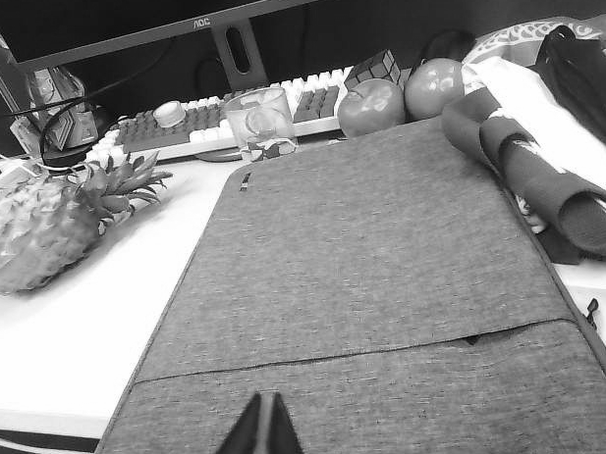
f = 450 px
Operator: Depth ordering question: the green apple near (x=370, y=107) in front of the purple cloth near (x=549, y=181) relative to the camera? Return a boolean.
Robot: false
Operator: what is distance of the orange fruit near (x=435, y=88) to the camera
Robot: 493 mm
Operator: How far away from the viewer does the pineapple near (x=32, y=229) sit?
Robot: 434 mm
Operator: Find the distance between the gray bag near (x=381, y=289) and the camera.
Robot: 308 mm
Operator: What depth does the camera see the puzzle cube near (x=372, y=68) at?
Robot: 578 mm
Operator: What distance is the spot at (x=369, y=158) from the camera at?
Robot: 471 mm
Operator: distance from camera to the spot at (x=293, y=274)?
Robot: 349 mm
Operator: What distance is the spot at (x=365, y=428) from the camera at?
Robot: 225 mm
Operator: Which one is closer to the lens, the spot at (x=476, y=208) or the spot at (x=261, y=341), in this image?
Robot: the spot at (x=261, y=341)
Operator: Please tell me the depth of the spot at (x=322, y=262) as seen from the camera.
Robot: 352 mm
